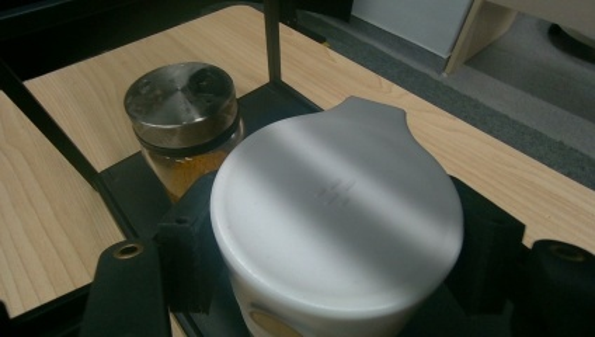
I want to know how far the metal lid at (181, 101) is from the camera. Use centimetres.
18.1 cm

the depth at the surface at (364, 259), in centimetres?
6.4 cm

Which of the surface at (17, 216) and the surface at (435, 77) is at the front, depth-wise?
the surface at (17, 216)

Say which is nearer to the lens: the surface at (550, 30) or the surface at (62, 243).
the surface at (62, 243)

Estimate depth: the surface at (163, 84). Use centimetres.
18.9 cm

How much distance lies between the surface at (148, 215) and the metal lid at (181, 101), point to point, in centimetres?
12.4 cm

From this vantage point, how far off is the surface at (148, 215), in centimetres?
25.6 cm

